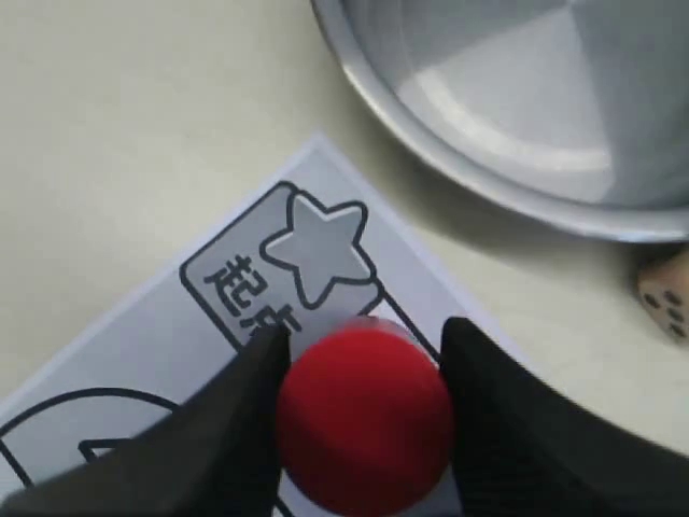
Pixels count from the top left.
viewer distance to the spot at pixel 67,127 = 18.8 centimeters
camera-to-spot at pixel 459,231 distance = 17.9 centimeters
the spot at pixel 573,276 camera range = 17.5 centimeters
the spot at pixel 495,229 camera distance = 17.9 centimeters
